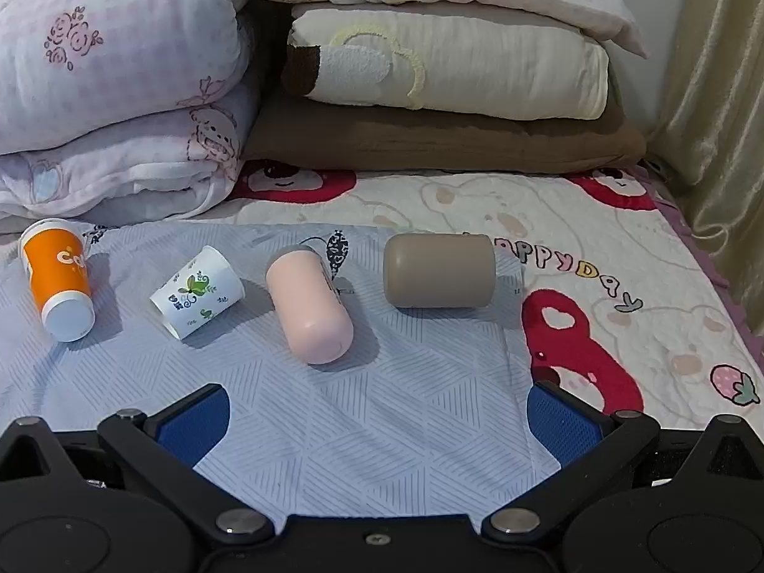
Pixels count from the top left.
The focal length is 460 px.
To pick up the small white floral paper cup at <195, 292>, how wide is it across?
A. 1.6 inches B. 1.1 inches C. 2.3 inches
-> C
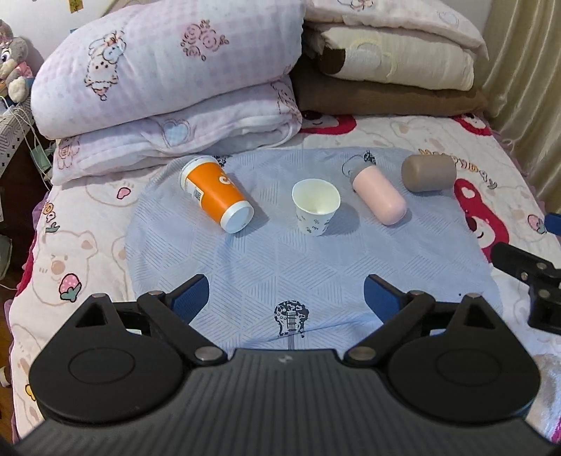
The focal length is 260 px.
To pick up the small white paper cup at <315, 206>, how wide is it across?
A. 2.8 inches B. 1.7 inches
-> A
